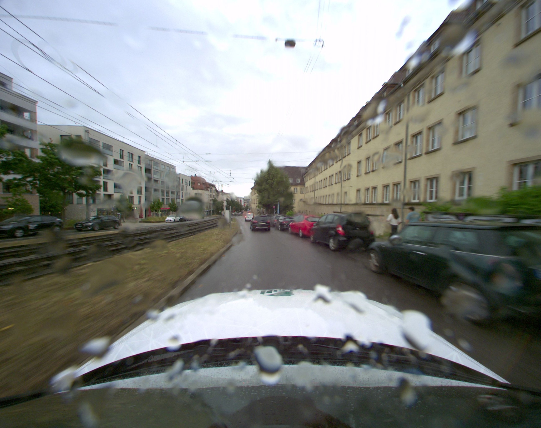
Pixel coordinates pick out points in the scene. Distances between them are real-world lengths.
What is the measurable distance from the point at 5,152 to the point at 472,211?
29.6m

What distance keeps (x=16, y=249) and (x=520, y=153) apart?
2373 centimetres

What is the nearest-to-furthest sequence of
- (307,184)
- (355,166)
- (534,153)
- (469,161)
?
(534,153)
(469,161)
(355,166)
(307,184)

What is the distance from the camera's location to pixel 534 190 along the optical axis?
6822 millimetres

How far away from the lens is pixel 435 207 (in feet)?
40.7

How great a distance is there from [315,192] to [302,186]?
58.7ft

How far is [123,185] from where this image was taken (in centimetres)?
5235

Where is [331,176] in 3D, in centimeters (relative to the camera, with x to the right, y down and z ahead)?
(1150, -725, 4081)

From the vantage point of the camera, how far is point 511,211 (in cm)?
722

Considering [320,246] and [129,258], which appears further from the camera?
[320,246]

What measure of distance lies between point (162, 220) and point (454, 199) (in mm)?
43254

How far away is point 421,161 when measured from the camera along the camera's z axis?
16.3 meters

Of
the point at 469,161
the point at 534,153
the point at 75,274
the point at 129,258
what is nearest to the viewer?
the point at 75,274

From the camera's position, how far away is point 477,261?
283cm

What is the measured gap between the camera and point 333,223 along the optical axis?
8386 mm

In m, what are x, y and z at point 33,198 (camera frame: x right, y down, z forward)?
(-38.94, -2.37, 32.79)

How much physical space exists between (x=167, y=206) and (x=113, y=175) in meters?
26.0

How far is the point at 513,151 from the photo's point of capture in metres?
10.1

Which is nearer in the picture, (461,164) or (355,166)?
(461,164)

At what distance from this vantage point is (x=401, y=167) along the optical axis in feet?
61.9

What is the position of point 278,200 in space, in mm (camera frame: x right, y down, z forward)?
(1052, -2908, 47221)

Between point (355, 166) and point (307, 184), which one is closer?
point (355, 166)

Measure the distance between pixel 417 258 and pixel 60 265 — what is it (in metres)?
8.67
